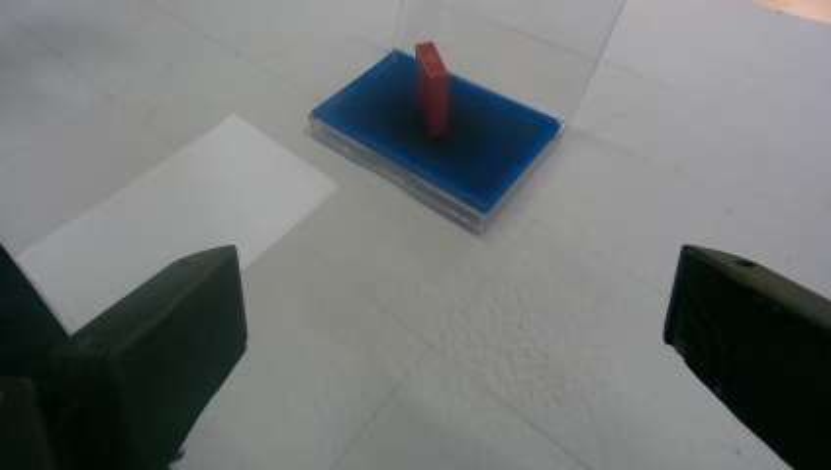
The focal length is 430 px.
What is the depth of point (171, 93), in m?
0.316
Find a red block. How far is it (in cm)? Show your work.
Position in the image: (434, 77)
Endpoints: (430, 42), (436, 135)
Apparent span = sqrt((436 - 430)^2 + (135 - 42)^2) = 93 px
Physical span ≈ 5.1 cm
Depth = focal length * physical span / apparent span = 430 * 5.1 / 93 = 23.6 cm
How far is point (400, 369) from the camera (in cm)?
19.3
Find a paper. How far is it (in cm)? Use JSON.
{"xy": [232, 190], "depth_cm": 25.8}
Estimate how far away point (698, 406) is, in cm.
17.9
